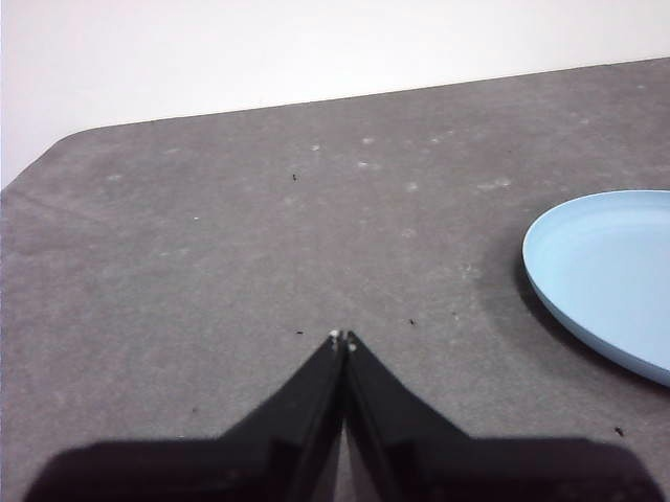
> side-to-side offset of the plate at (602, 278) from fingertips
17.4 centimeters to the right.
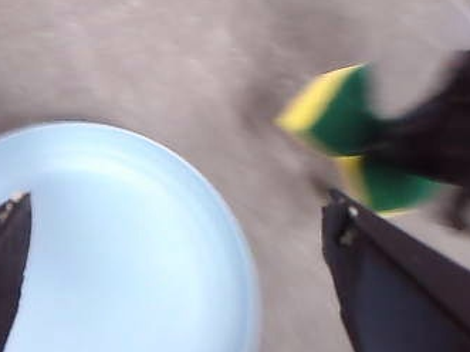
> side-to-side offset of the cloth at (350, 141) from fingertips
11.4 centimeters to the right.
